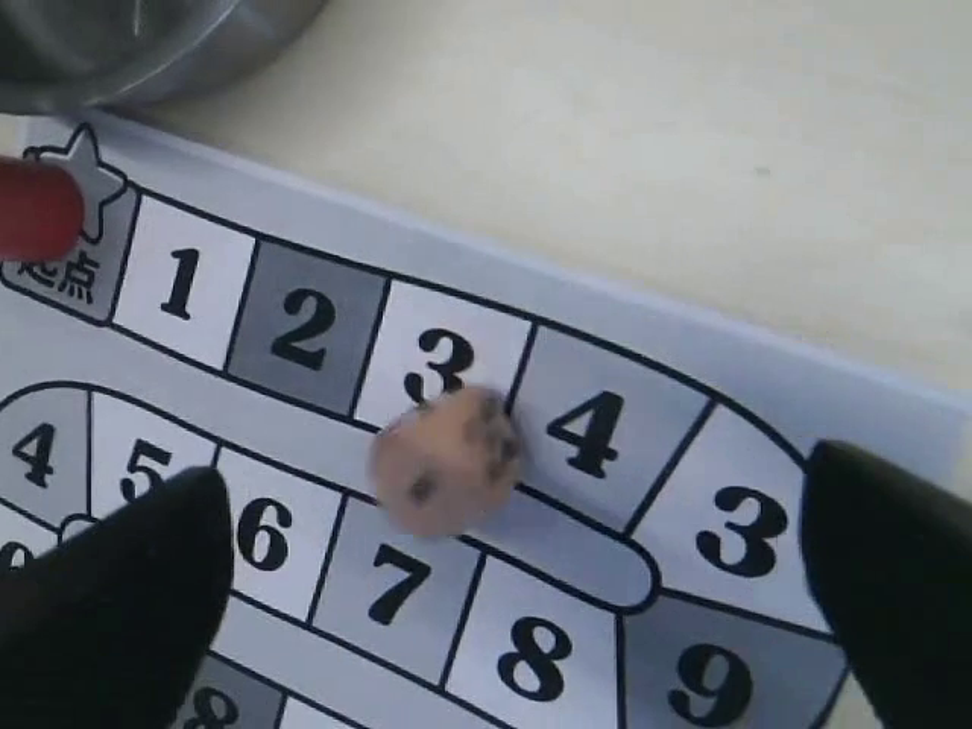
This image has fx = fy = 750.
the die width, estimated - 41 mm
